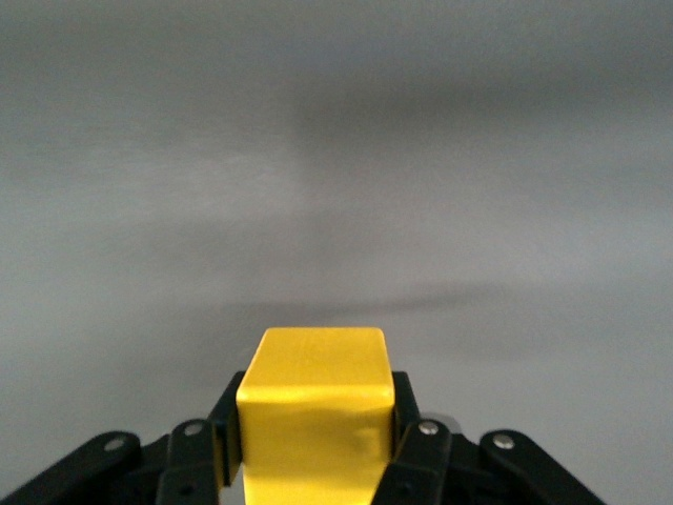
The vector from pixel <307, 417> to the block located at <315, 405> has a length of 0.5 cm.
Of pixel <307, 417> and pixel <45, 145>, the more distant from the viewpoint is pixel <45, 145>.
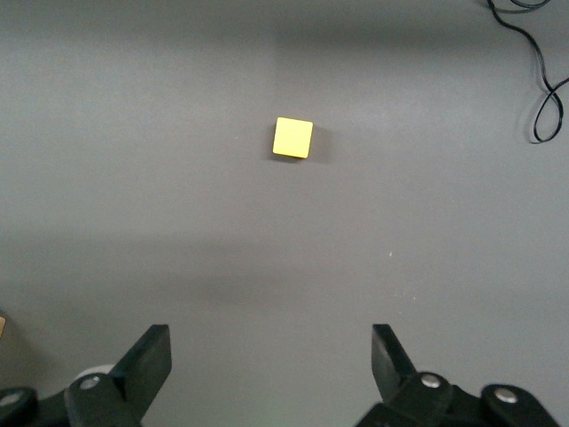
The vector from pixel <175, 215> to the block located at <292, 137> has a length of 23.7 cm.
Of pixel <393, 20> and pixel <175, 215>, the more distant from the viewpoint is pixel <175, 215>.
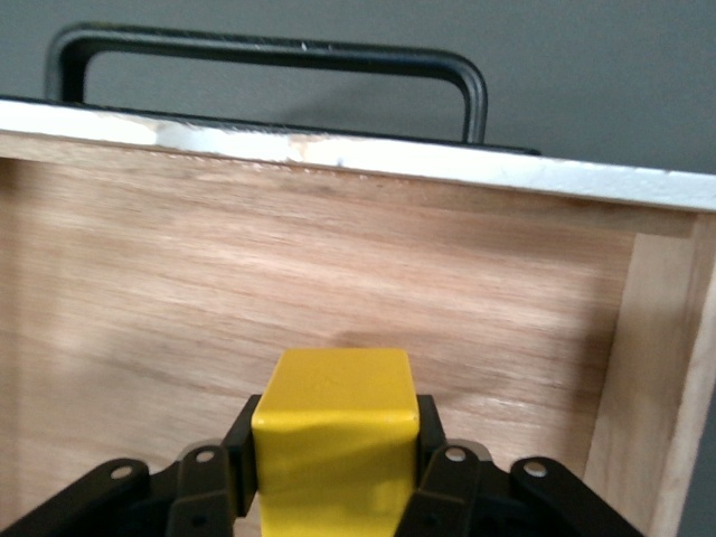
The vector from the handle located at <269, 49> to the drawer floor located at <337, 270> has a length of 9.0 cm.
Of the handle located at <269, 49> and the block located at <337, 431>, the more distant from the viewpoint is the handle.
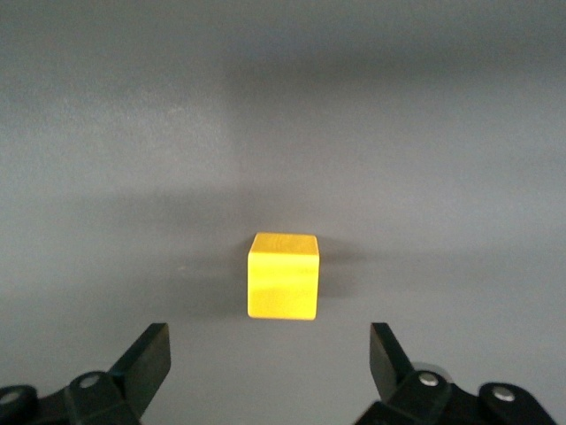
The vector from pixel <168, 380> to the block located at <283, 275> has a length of 17.7 cm.
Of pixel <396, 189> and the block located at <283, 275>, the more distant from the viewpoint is pixel <396, 189>.
